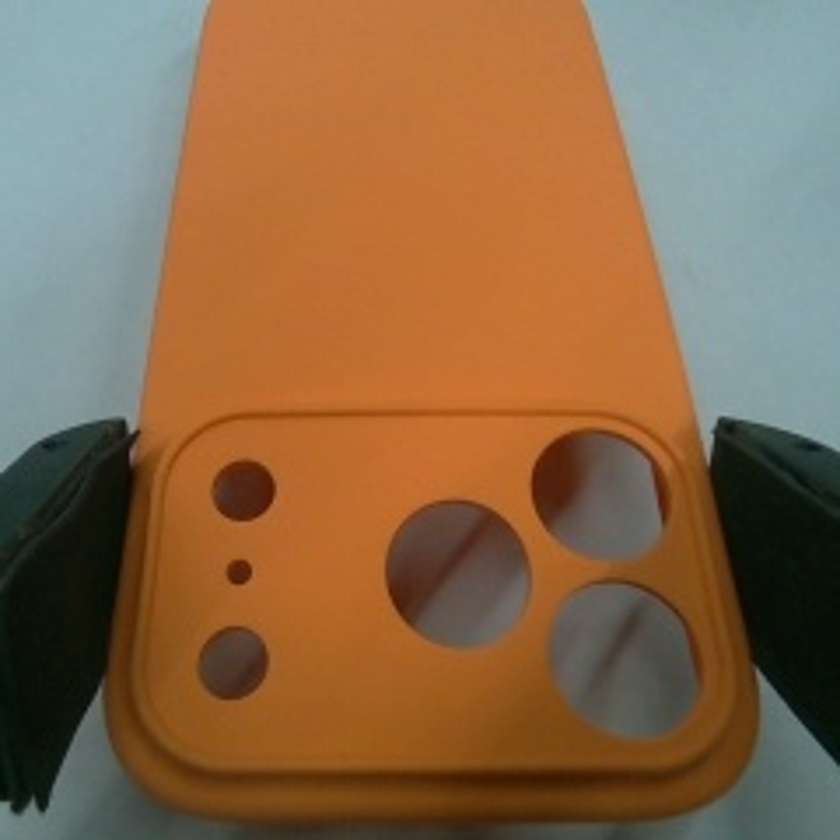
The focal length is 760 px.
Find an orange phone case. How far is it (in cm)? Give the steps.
Location: (414, 351)
Edges: (145, 409), (691, 409)
Apparent size = 691 − 145 = 546 px
True size ≈ 6.4 cm
Depth = focal length × true size ÷ apparent size = 760 × 6.4 ÷ 546 = 8.9 cm
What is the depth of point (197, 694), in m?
0.074
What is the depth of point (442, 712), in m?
0.073
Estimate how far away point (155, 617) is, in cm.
7.8
